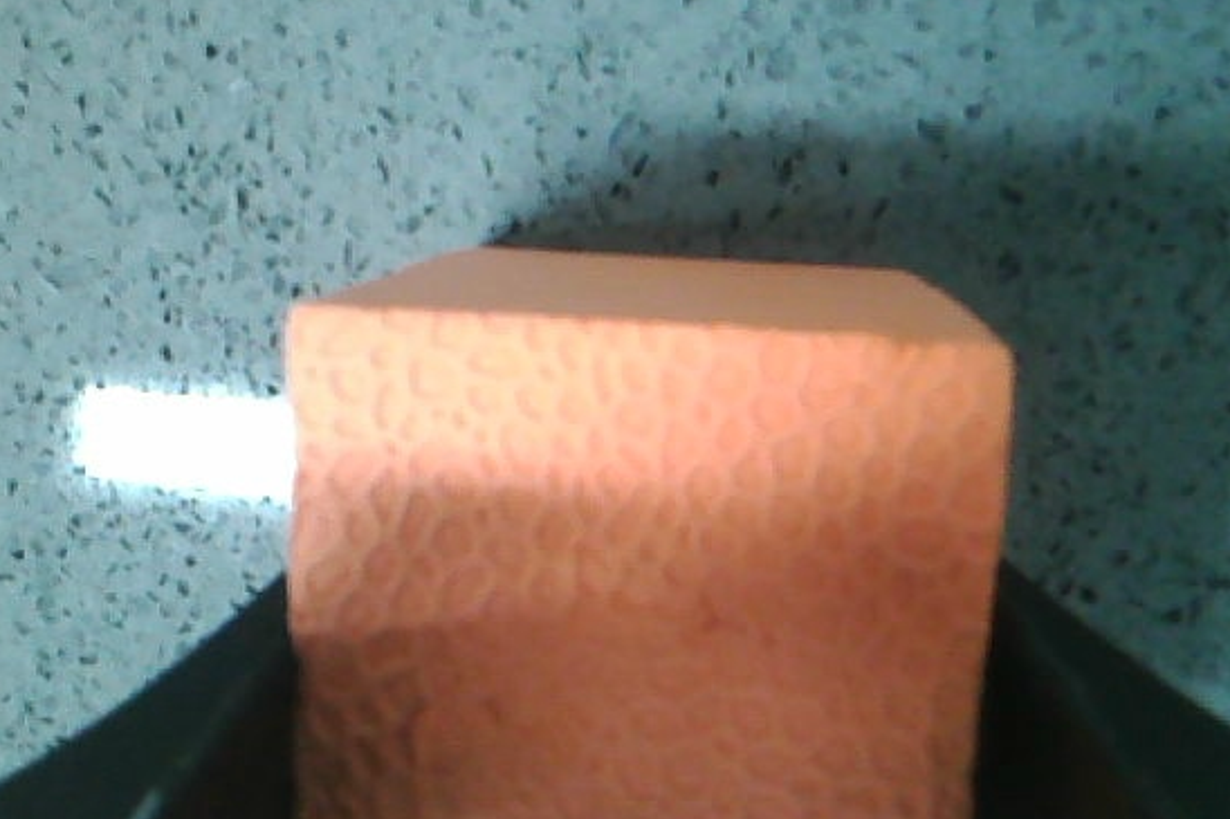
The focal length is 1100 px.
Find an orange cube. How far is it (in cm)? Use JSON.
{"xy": [647, 541], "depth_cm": 9.1}
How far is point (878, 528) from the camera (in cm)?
8.9
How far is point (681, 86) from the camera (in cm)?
14.8
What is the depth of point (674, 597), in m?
0.09
